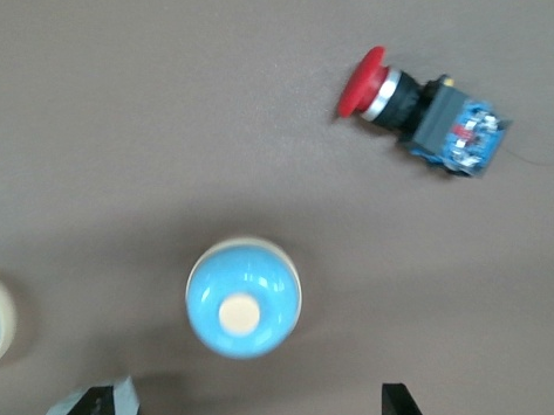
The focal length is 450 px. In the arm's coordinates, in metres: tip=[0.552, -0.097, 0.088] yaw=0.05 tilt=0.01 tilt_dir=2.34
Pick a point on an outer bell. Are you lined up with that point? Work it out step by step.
Outer bell: pixel (243, 297)
Going straight down, the gripper lands at: (255, 337)
Offset right in the picture: about -0.006 m
Offset up in the picture: about 0.021 m
Picture right, in the arm's axes = (cos(yaw), sin(yaw)) = (cos(0.05), sin(0.05)) = (0.999, 0.050)
Picture up, in the arm's axes = (-sin(yaw), cos(yaw)) = (-0.050, 0.999)
Move = offset right * picture right + offset up * picture up = -0.006 * (0.999, 0.050) + 0.021 * (-0.050, 0.999) = (-0.007, 0.021) m
New position = tip + move = (0.552, -0.097) + (-0.007, 0.021) = (0.545, -0.076) m
Distance to move = sqrt((-0.007)^2 + 0.021^2) = 0.022 m
Lined up (within 0.02 m)? 0.022 >= 0.02, so no
